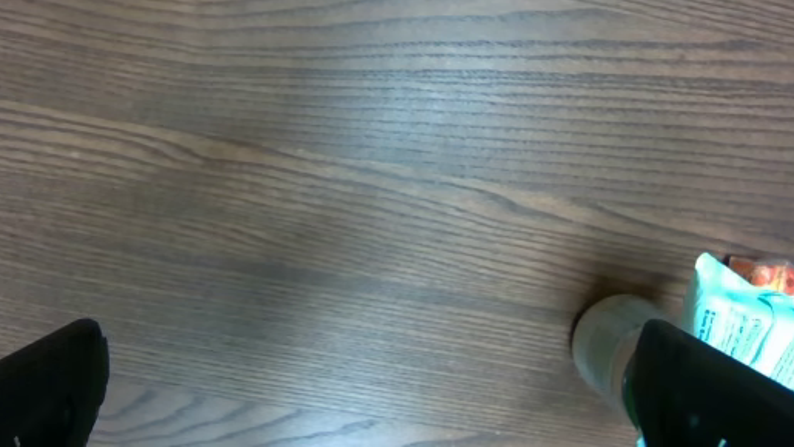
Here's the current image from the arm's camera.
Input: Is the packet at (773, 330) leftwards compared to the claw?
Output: nope
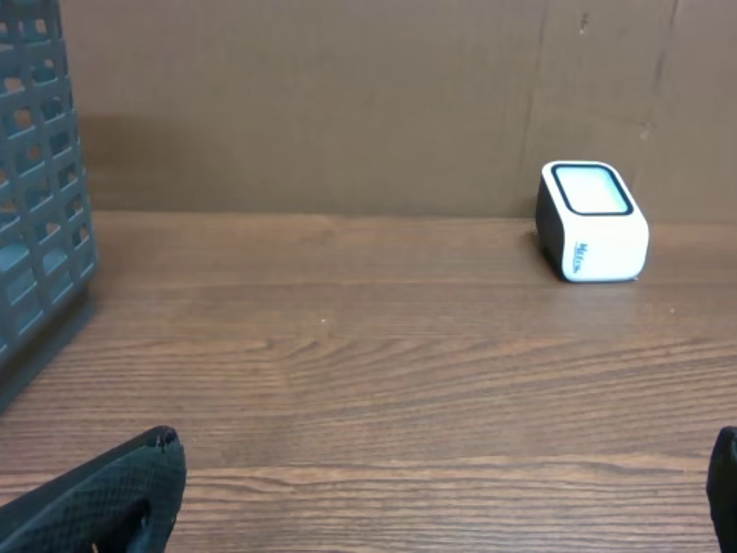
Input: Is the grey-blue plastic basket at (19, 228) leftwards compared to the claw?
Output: yep
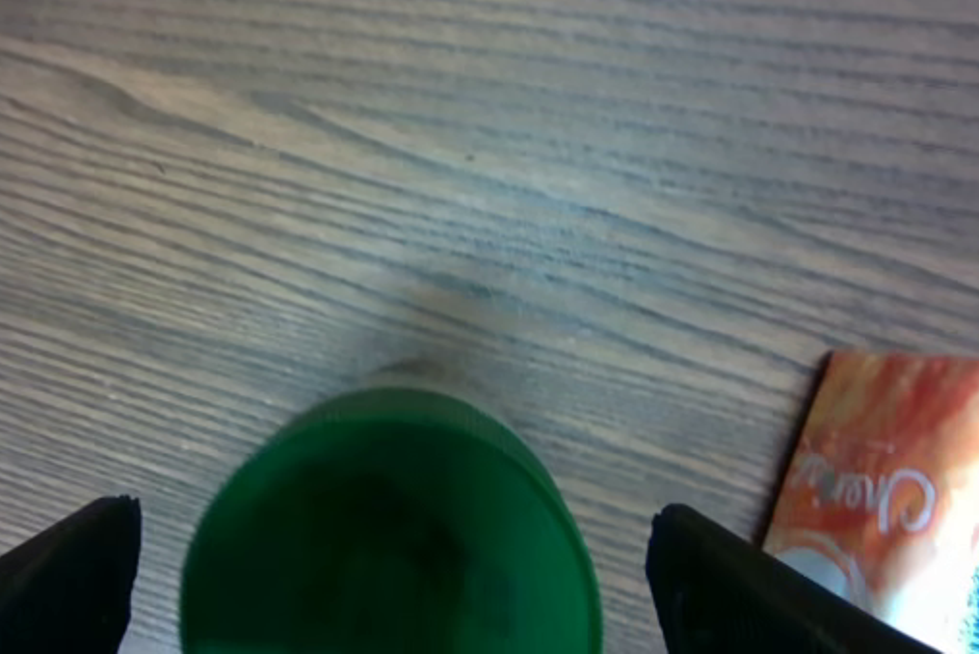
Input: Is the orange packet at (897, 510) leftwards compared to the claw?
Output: nope
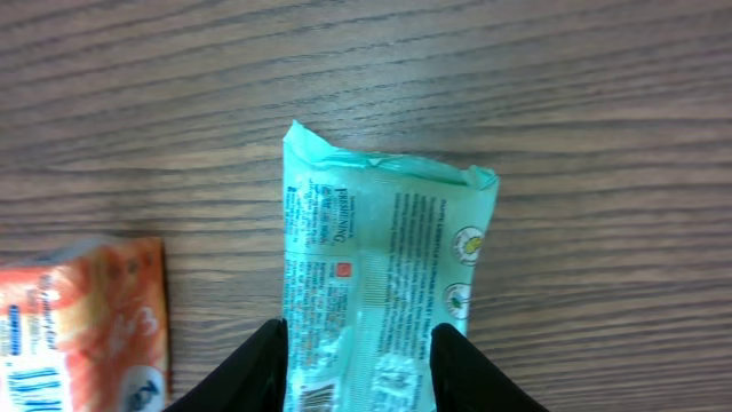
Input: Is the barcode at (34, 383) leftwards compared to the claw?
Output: yep
